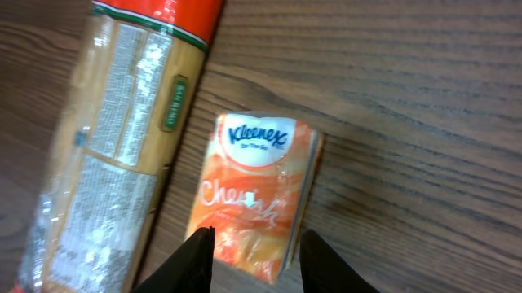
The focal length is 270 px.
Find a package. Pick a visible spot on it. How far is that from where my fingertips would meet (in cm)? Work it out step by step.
Where the fingertips would meet: pixel (258, 242), depth ≈ 9.5 cm
Package: pixel (263, 149), depth ≈ 11.7 cm
Ahead = object depth − fingertip depth = 11.7 − 9.5 = 2.2 cm
Right of the fingertips ≈ 0.3 cm
Down from the fingertips ≈ -3.3 cm
Distance = √(ahead² + right² + down²) = √(2.2² + 0.3² + (-3.3)²) = 4.0 cm
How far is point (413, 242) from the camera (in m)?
0.124
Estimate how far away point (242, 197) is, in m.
0.119
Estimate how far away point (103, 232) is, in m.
0.150
